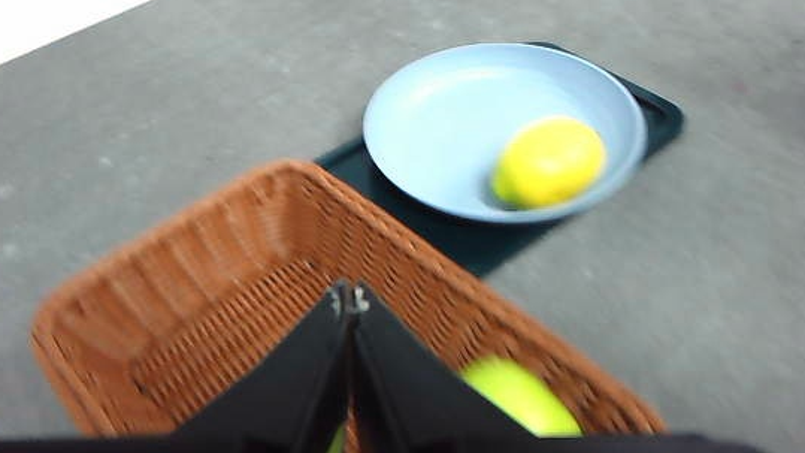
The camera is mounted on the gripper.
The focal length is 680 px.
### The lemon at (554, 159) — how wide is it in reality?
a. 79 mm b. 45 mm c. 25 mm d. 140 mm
a.

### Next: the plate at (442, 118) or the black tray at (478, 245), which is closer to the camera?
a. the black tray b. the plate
a.

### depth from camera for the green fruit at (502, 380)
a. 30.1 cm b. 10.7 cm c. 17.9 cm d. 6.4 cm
a.

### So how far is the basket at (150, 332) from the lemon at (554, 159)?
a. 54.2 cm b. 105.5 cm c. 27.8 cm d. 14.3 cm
c.

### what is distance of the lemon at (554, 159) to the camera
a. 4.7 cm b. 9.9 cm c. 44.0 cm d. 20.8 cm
c.

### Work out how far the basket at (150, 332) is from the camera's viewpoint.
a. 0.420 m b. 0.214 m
a.

